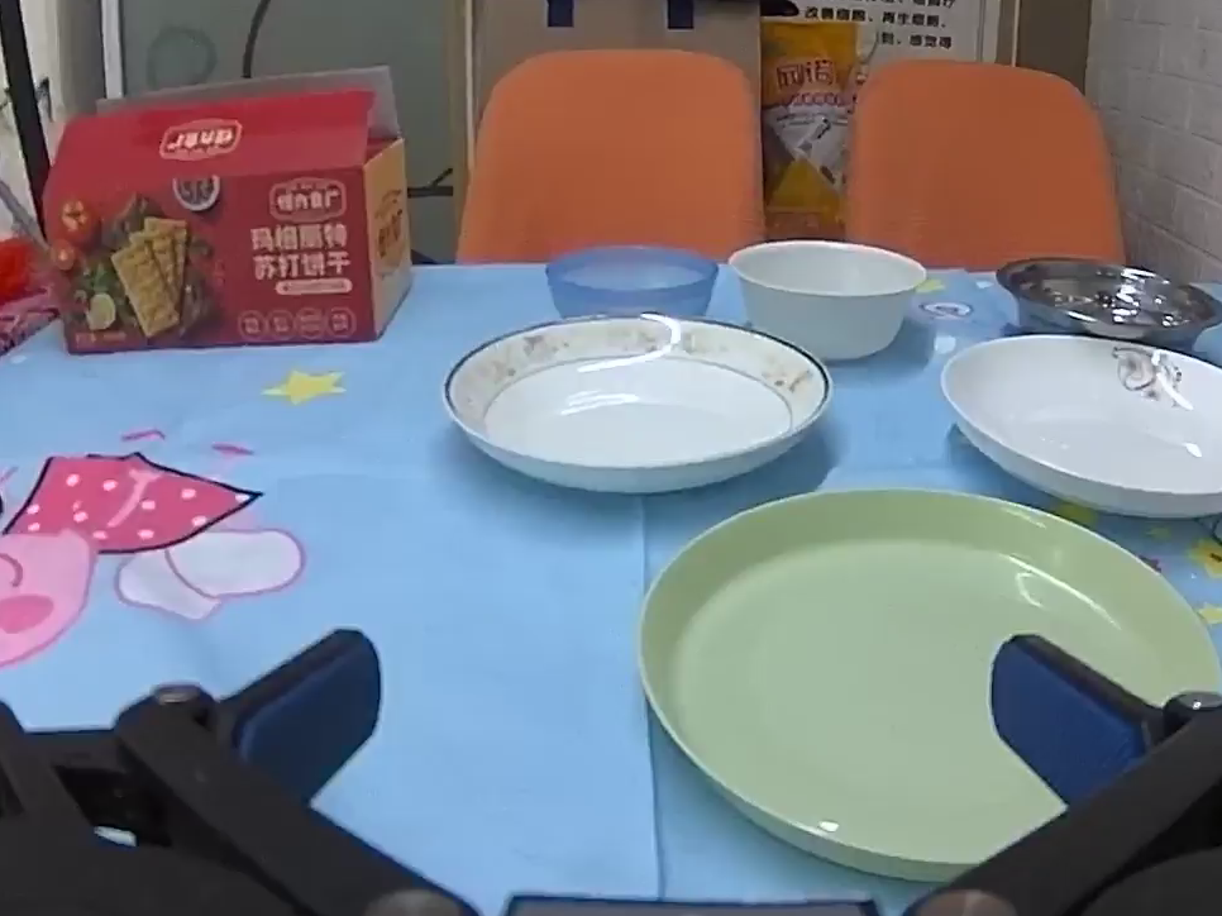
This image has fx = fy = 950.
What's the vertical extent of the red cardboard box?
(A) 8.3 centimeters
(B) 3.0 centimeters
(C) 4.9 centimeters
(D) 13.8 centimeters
D
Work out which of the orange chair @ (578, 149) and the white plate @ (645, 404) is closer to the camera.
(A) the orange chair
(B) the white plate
B
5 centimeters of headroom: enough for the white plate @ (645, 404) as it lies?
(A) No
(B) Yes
B
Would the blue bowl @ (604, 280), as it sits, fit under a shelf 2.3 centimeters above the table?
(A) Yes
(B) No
B
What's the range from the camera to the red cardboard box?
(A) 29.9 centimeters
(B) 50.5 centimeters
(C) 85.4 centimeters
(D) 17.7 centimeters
B
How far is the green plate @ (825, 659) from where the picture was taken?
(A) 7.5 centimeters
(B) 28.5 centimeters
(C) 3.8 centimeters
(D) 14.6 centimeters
B
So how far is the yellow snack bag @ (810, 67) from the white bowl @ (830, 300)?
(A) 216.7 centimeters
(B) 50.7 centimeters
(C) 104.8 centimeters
C
